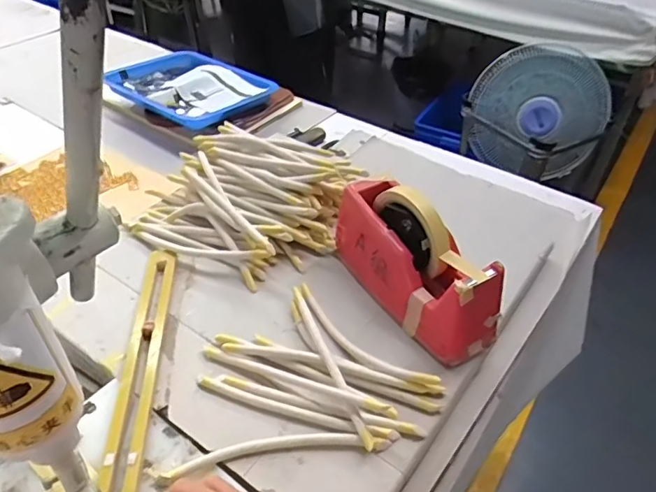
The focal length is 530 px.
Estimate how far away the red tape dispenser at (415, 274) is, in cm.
54.3
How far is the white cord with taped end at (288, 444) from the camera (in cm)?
43.7
